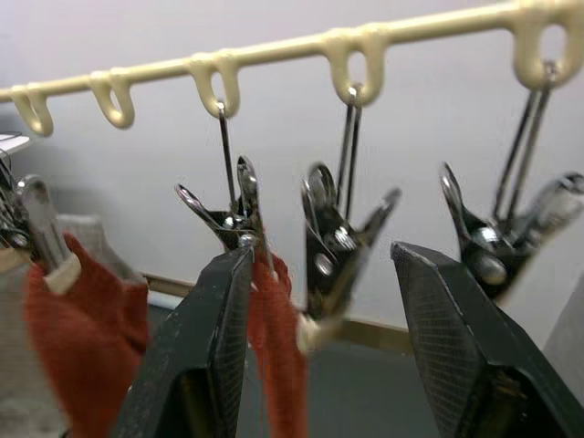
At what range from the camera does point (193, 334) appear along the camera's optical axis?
0.065 m

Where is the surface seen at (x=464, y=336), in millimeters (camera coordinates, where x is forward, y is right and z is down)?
(66, 32, 22)

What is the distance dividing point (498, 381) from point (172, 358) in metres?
0.056

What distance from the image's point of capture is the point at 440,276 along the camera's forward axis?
0.253 feet

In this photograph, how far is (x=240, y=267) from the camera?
86 millimetres

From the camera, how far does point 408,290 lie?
97 millimetres

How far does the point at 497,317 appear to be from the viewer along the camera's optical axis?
0.221 feet

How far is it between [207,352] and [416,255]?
0.187 ft

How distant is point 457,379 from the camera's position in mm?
68

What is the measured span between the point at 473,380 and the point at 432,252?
0.036m

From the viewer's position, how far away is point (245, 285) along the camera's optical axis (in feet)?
0.301

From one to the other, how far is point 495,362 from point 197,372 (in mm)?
49

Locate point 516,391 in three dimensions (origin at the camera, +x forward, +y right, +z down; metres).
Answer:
(0.059, 0.037, 0.029)

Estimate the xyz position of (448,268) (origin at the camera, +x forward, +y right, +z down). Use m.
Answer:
(0.079, 0.035, 0.011)

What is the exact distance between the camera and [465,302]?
0.070 metres

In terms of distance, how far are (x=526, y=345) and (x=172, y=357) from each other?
0.062 m

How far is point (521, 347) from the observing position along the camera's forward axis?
62mm
